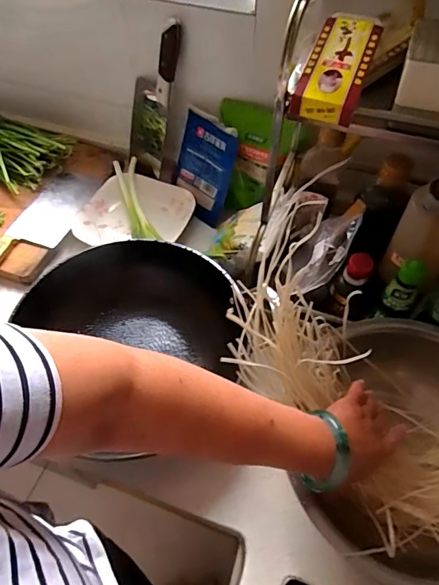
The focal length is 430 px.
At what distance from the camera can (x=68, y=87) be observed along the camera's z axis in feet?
2.79

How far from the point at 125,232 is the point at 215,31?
0.37 m

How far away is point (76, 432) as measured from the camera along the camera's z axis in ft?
0.95

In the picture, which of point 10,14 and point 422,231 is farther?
point 10,14

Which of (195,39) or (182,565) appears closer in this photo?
(195,39)

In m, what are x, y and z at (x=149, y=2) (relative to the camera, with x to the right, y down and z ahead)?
(-0.113, -0.465, 0.693)

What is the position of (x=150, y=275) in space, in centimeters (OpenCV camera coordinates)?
(-10.9, -2.8, 68.6)

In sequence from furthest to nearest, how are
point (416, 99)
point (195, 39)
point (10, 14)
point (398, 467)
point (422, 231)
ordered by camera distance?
point (10, 14) → point (195, 39) → point (422, 231) → point (398, 467) → point (416, 99)

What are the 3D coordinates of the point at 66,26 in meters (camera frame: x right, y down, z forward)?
(-0.268, -0.468, 0.760)

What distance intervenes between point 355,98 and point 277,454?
1.094 feet

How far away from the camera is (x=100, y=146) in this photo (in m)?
0.93

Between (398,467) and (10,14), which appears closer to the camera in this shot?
(398,467)

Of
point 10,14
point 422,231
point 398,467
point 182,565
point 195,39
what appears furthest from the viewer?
point 182,565

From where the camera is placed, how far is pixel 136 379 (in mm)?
304

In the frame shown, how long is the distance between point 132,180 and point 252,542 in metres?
0.66

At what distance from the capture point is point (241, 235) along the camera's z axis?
26.29 inches

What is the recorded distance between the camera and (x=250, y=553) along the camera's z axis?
51.3 cm

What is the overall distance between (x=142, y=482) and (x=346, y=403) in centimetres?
28.5

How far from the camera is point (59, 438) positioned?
287mm

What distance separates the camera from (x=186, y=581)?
110.6 centimetres

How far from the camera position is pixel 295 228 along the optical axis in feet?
2.18

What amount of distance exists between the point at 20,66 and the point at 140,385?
0.81m
